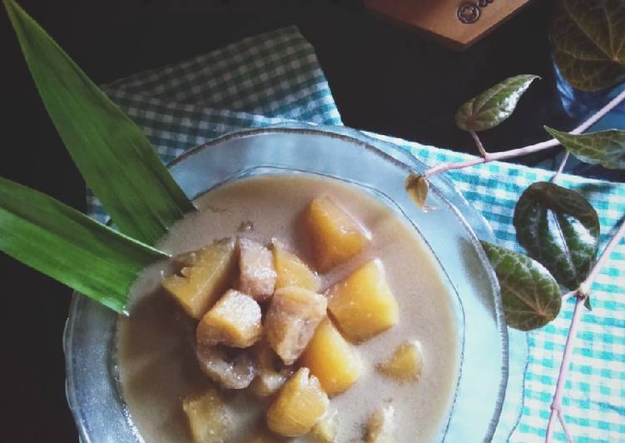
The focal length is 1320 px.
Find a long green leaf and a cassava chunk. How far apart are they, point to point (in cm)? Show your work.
Long green leaf: pixel (558, 231), depth ≈ 55.2 cm
Cassava chunk: pixel (202, 276), depth ≈ 52.2 cm
Difference across the image ≈ 14.8 cm
Depth difference = 55.2 − 52.2 = 3.0 cm
Straight-line distance = √(difference across the image² + depth difference²) = √(14.8² + 3.0²) = 15.1 cm
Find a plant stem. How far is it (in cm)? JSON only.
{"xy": [565, 367], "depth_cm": 52.9}
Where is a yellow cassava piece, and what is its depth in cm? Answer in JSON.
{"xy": [364, 303], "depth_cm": 52.1}
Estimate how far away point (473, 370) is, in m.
0.541
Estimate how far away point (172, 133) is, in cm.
59.9
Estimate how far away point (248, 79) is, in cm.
61.1
